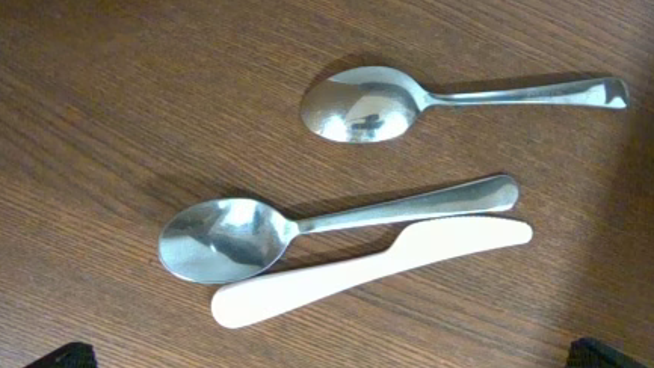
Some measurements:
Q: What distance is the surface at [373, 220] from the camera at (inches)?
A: Around 10.2 inches
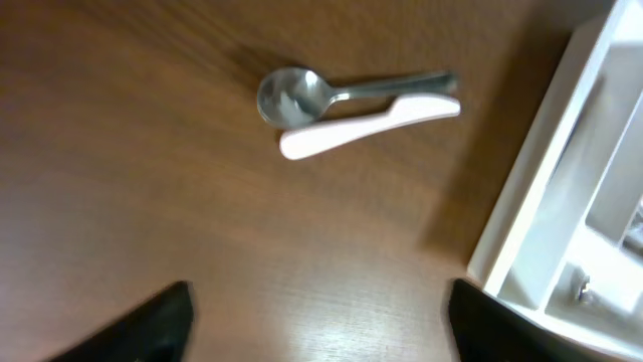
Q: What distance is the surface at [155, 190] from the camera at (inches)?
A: Around 8.6 inches
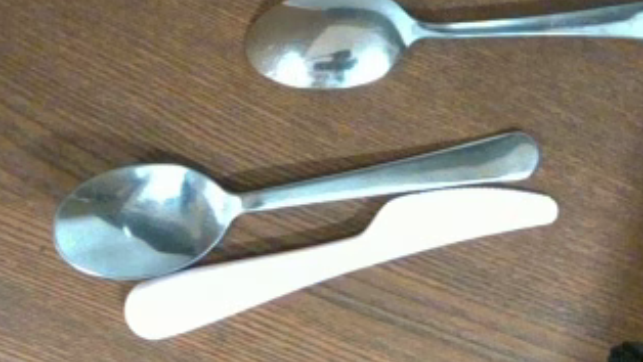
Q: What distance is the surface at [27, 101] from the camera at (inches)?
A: Around 10.1 inches
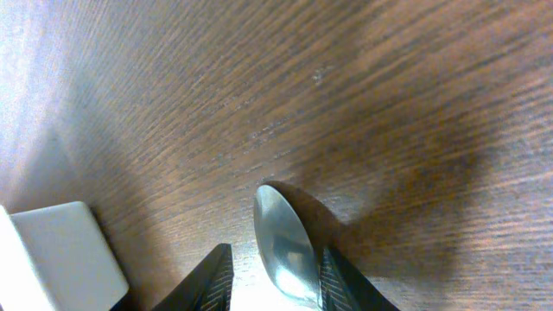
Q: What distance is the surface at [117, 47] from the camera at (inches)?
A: Around 5.4 inches
